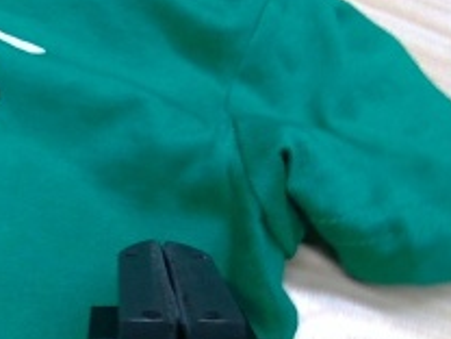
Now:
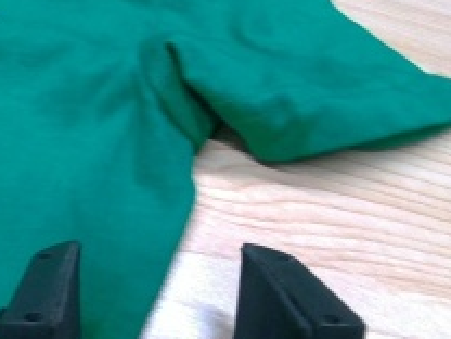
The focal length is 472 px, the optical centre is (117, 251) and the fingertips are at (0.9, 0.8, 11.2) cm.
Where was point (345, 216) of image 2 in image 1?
out of view
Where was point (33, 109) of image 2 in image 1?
[100, 181]
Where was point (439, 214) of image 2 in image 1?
out of view
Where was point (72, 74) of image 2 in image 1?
[145, 140]
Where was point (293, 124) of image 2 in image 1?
[404, 253]
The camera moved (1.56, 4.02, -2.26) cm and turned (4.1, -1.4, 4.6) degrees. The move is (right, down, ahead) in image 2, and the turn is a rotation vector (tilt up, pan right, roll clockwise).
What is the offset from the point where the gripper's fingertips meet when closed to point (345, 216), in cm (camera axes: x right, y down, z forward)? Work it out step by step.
In image 1: out of view, so can't triangulate
Estimated depth ≈ 13.0 cm
Right of the camera = (x - centre x) · depth / focal length = (345 - 117) · 13.0 / 472 = 6.3 cm
Down from the camera = (y - centre y) · depth / focal length = (216 - 251) · 13.0 / 472 = -1.0 cm
Offset = (right, down, depth) - fingertips = (6.3, -1.0, 13.0) - (0.9, 0.8, 11.2) = (5.4, -1.8, 1.8) cm
Would closing now pinch that exact spot? no
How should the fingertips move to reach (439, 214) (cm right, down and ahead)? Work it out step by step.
In image 1: out of view, so can't triangulate
Estimated depth ≈ 13.0 cm
Right of the camera = (x - centre x) · depth / focal length = (439 - 117) · 13.0 / 472 = 8.9 cm
Down from the camera = (y - centre y) · depth / focal length = (214 - 251) · 13.0 / 472 = -1.0 cm
Offset = (right, down, depth) - fingertips = (8.9, -1.0, 13.0) - (0.9, 0.8, 11.2) = (8.0, -1.8, 1.8) cm
Would closing now pinch that exact spot? no
